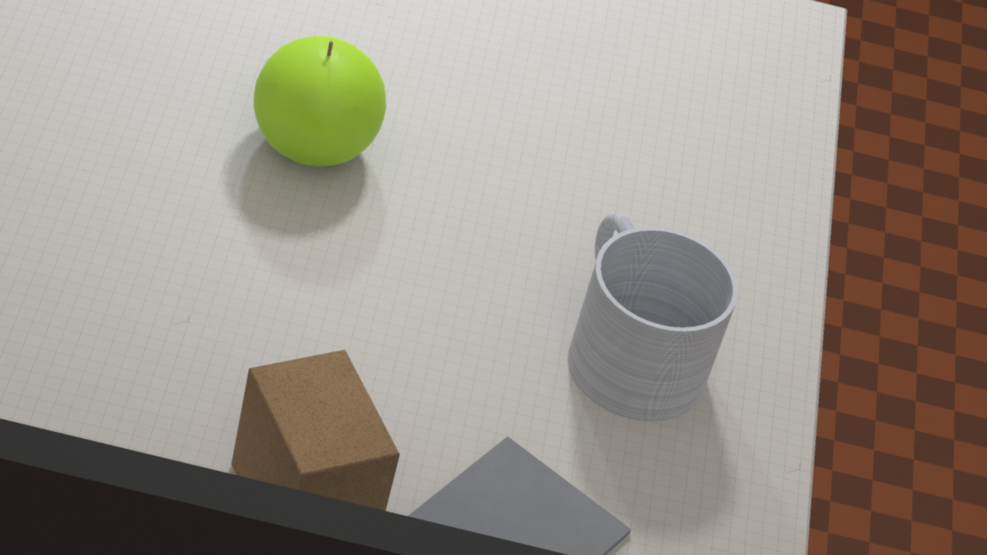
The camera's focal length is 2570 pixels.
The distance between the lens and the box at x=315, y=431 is 1.37 m.
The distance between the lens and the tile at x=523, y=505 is 1.46 m.
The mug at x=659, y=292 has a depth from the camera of 1.57 m.
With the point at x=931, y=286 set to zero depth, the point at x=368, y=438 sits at -1.23 m.
